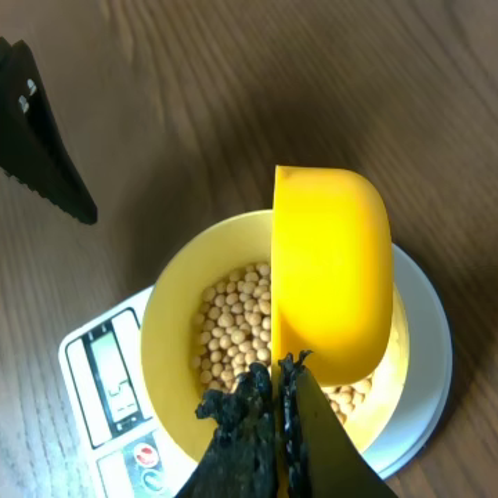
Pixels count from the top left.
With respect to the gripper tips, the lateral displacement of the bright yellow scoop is 0.7 inches to the right.
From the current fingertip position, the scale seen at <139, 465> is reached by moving 2.7 inches to the left, 5.7 inches down and 4.1 inches forward.
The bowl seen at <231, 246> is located 5.3 inches from the end effector's fingertips.
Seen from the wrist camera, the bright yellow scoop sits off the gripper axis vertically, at 0.9 inches up.
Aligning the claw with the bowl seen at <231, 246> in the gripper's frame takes 0.6 inches to the left and 0.9 inches down.
